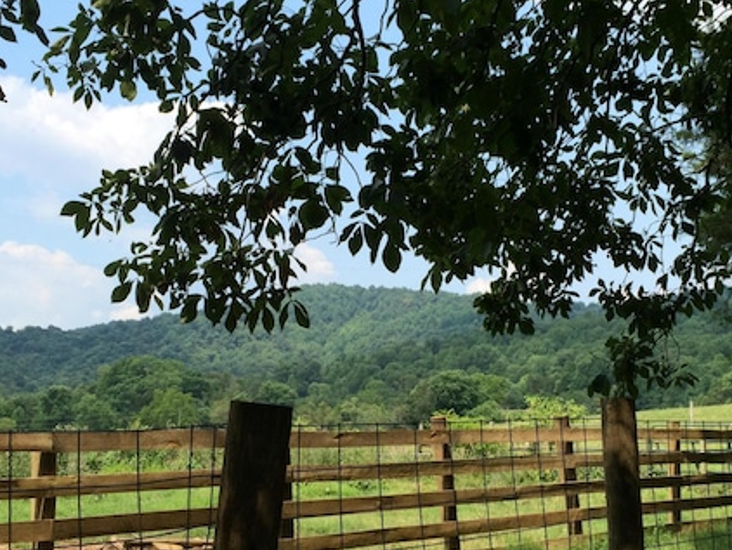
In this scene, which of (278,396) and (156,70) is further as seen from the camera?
(278,396)

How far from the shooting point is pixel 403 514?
369 inches

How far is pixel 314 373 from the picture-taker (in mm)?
62311

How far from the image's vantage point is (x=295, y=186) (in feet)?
7.43

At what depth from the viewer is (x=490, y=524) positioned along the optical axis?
7.29 metres

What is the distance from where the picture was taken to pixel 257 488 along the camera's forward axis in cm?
192

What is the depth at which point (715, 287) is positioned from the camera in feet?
14.9

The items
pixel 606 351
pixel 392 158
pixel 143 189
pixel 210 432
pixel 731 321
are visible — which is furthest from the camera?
pixel 731 321

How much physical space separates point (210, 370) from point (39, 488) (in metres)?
56.8

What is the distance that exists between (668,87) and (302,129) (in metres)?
2.86

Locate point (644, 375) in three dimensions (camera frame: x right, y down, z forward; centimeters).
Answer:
(139, 50, 408)

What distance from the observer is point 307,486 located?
10672mm

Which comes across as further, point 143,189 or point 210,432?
point 210,432

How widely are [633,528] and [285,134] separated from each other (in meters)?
2.28

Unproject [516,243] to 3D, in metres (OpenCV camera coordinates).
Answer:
(0.70, -0.14, 3.86)

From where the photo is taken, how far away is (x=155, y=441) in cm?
547

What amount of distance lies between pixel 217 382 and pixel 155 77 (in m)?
43.5

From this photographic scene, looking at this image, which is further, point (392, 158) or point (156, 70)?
point (156, 70)

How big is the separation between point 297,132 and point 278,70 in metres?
0.25

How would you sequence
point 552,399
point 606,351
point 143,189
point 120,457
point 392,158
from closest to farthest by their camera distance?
1. point 392,158
2. point 143,189
3. point 606,351
4. point 120,457
5. point 552,399

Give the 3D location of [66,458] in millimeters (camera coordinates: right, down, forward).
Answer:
(-3067, 1891, 8543)

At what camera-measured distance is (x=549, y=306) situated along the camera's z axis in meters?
4.64

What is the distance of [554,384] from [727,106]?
29.0 metres
